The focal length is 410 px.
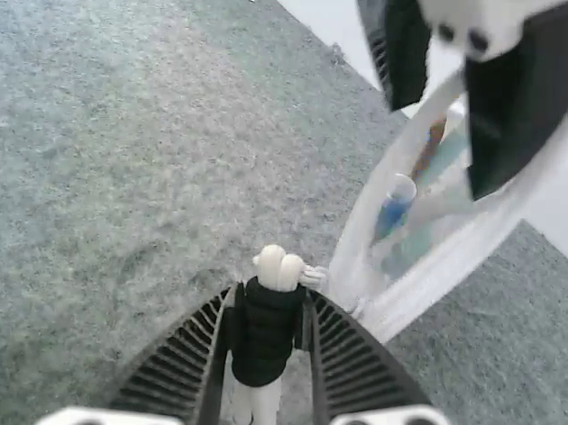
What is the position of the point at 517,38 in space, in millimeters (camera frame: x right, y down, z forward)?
(51, -38, 89)

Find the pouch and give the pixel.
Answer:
[421,240]

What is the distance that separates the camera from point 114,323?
216 millimetres

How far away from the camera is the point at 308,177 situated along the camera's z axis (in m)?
0.324

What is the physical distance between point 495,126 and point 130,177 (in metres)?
0.232

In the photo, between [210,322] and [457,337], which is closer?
[210,322]

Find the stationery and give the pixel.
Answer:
(396, 205)

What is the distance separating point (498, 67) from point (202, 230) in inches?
8.02

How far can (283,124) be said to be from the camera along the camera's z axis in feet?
1.173

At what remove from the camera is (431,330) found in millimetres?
267

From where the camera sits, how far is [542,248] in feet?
1.154

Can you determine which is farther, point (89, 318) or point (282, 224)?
point (282, 224)

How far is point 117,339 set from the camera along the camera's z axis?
0.212 metres

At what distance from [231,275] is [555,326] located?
9.65 inches

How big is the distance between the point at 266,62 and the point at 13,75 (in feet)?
0.710

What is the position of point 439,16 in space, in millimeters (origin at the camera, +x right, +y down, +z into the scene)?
(39, -49, 102)

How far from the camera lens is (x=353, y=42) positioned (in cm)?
47.9

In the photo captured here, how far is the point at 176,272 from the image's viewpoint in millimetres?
243

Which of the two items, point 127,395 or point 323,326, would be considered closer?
point 127,395
